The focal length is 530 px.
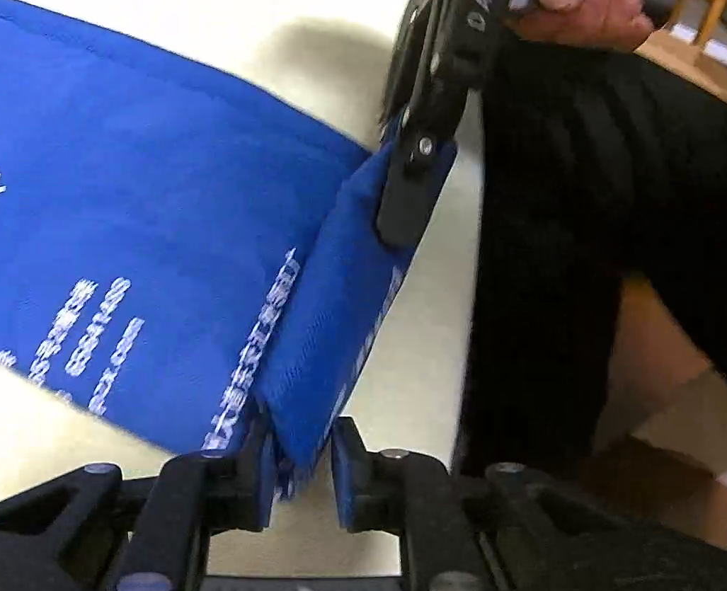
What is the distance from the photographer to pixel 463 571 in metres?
0.066

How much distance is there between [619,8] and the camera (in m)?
0.220

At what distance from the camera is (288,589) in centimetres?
6.0

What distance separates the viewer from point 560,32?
229 mm

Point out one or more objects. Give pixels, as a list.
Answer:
- blue shopping bag [88,214]

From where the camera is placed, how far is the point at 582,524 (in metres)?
0.082

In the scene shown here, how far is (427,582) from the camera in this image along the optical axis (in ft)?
0.205
